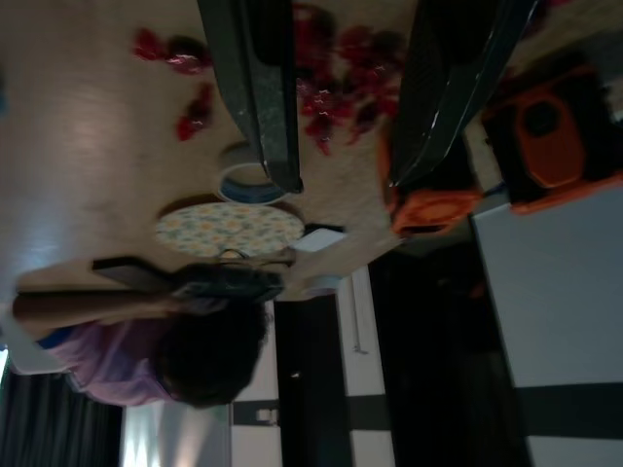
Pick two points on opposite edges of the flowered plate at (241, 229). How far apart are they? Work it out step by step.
True size: about 18.6 cm
Edge pixels: (157, 229), (303, 229)
Size in the image = 303 - 157 = 146 px
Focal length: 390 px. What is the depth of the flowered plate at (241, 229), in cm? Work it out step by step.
Depth = focal length * true size / size in the image = 390 * 18.6 / 146 = 49.7 cm
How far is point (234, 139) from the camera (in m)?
0.34
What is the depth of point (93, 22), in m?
0.22
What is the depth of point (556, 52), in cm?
27.2
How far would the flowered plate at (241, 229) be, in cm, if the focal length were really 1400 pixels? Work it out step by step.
Depth = focal length * true size / size in the image = 1400 * 18.6 / 146 = 178.4 cm
